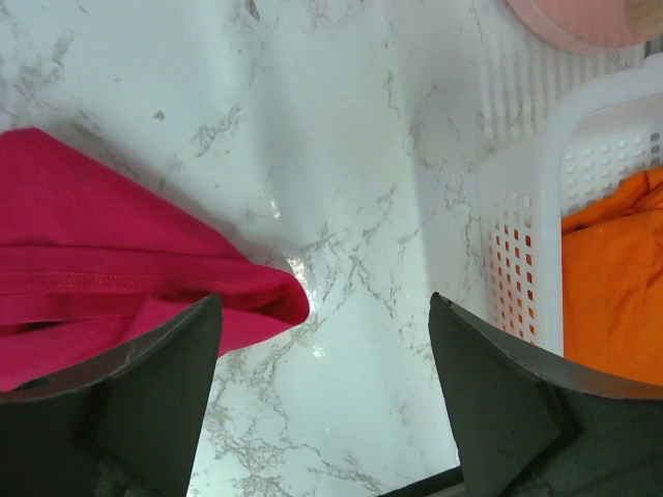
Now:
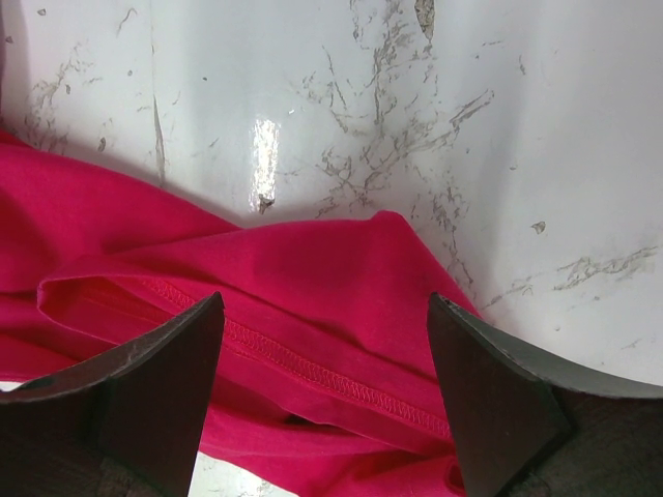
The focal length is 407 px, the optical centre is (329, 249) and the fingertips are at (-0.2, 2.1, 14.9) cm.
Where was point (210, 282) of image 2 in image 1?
out of view
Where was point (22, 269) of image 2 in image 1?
out of view
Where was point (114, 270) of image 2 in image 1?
out of view
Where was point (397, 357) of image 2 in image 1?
[91, 241]
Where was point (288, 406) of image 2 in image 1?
[9, 319]
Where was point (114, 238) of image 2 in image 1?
out of view
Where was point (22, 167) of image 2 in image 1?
out of view
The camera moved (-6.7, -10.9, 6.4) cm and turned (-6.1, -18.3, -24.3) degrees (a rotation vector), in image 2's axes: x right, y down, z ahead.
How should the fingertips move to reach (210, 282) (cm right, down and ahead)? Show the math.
In image 1: out of view, so can't triangulate
Depth by eye ≈ 17.5 cm
Right of the camera = (x - centre x) × depth / focal length = (210 - 329) × 17.5 / 407 = -5.1 cm
Down from the camera = (y - centre y) × depth / focal length = (282 - 249) × 17.5 / 407 = 1.4 cm
Offset = (right, down, depth) - fingertips = (-5.1, 1.4, 17.5) - (-0.2, 2.1, 14.9) = (-4.9, -0.7, 2.6) cm
If I closed now, would that point be between the fingertips? no
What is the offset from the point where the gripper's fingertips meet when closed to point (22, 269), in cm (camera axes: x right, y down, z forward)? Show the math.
In image 1: out of view, so can't triangulate
Depth by eye ≈ 20.2 cm
Right of the camera ≈ -15.5 cm
Down from the camera ≈ 1.0 cm
Offset = (right, down, depth) - fingertips = (-15.5, 1.0, 20.2) - (-0.2, 2.1, 14.9) = (-15.3, -1.1, 5.3) cm
If I closed now, would that point be between the fingertips? no
